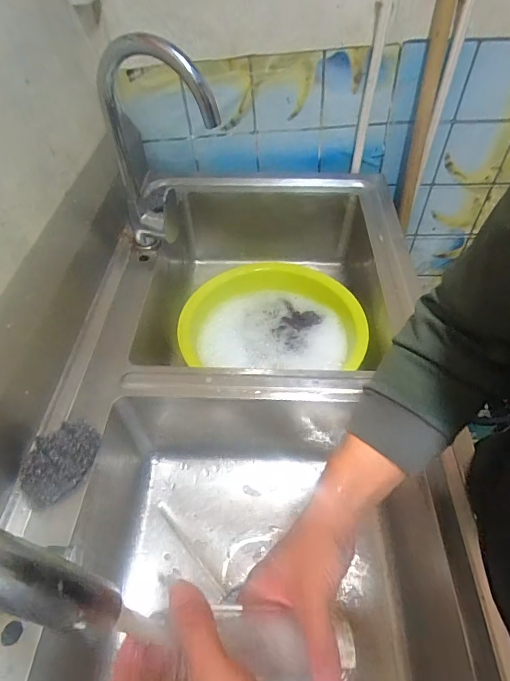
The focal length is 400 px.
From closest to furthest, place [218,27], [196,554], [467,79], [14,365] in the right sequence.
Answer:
[14,365] → [196,554] → [218,27] → [467,79]

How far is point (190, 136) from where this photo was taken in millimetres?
879

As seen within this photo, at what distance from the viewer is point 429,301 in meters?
0.38

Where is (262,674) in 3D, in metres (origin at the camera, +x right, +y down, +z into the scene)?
(0.006, 0.246, 0.293)

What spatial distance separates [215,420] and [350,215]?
576 mm

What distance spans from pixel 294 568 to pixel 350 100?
84.3cm

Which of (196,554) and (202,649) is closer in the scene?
(202,649)

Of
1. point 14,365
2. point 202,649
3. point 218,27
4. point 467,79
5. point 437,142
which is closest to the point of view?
point 202,649

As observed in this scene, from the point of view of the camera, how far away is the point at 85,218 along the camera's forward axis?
653 millimetres

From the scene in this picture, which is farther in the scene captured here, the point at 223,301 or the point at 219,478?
the point at 223,301

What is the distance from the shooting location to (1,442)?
19.32 inches

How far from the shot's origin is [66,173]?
2.054 ft

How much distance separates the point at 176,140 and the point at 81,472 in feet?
2.40

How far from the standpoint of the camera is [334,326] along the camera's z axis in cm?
81.7

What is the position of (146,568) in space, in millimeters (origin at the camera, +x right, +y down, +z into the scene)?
(-163, 344, 599)

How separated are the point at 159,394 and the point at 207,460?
0.21 m

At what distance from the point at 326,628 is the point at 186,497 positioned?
0.42 metres

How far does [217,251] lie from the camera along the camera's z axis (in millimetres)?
1012

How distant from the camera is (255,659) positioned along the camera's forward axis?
0.977 ft

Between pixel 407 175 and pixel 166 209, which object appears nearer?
pixel 166 209

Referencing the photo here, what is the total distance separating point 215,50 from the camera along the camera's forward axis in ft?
2.59

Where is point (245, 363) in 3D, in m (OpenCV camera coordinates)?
(-0.018, 0.044, 0.762)

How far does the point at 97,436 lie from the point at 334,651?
1.137 ft
